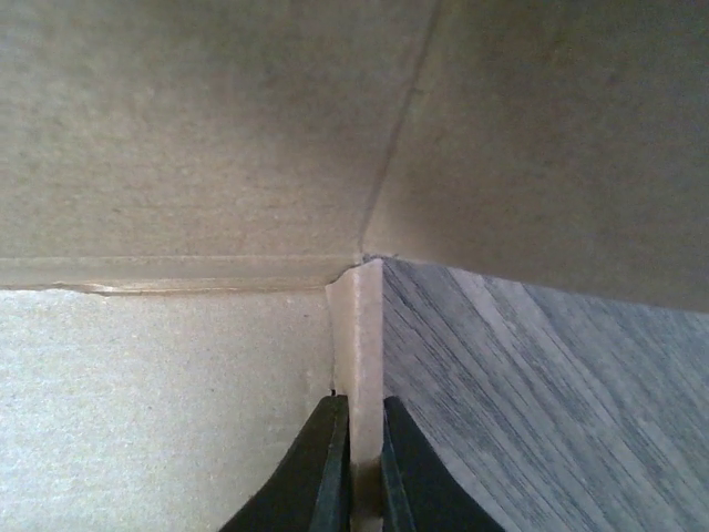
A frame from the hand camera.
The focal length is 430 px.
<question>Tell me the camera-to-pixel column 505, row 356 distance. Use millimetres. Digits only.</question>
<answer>126</answer>
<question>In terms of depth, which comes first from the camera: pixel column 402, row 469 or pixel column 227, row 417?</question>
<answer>pixel column 402, row 469</answer>
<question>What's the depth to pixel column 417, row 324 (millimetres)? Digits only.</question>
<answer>122</answer>
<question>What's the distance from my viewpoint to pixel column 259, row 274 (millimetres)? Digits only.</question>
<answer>112</answer>
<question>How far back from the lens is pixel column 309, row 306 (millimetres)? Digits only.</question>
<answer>116</answer>
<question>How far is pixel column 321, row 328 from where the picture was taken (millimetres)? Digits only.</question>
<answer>116</answer>
